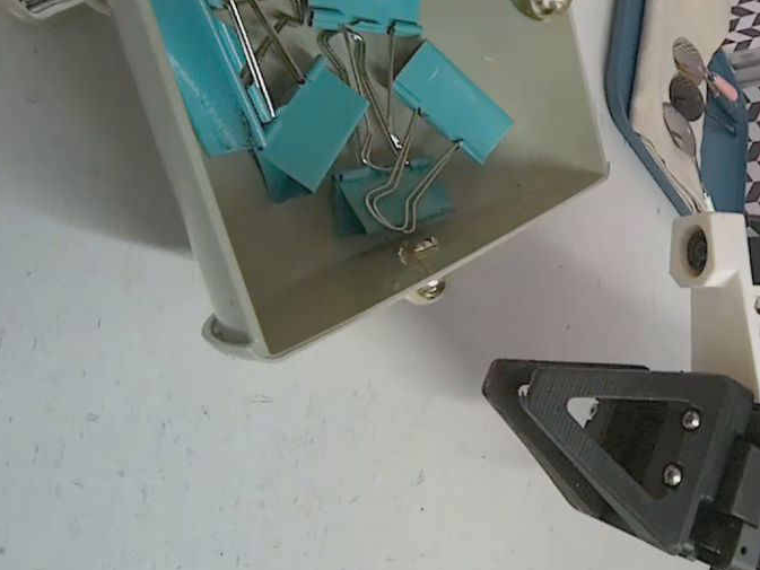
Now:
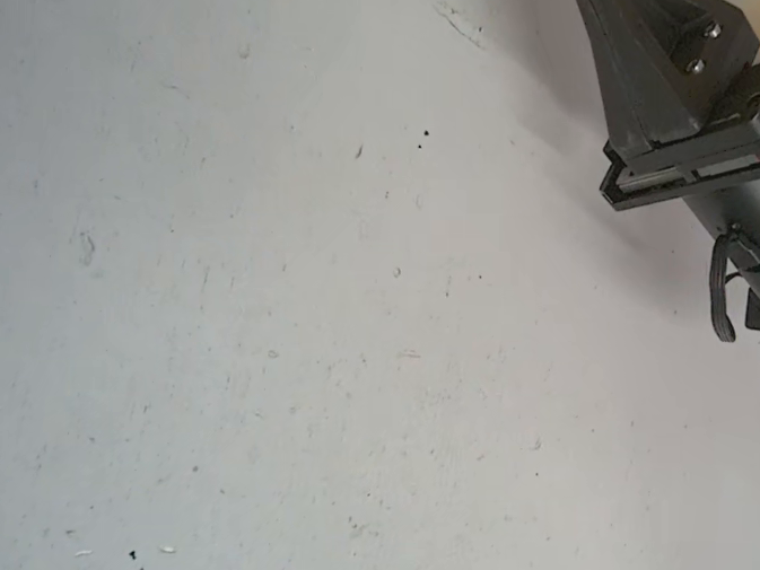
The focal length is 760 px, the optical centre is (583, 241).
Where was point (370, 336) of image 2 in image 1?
[215, 385]
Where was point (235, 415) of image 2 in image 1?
[50, 487]
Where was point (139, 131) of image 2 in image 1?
out of view
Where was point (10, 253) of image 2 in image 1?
out of view
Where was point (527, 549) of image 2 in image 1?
out of view
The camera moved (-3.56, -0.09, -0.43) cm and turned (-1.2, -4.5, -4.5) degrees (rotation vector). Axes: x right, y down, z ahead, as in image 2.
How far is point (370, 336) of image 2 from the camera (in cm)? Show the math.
Match in image 1: (215, 385)
Lens distortion: small, but non-square pixels can throw off triangulation
Estimated depth ≈ 30.5 cm
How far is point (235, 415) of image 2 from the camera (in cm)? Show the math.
Match in image 1: (50, 487)
Lens distortion: small, but non-square pixels can throw off triangulation
Estimated depth ≈ 25.6 cm
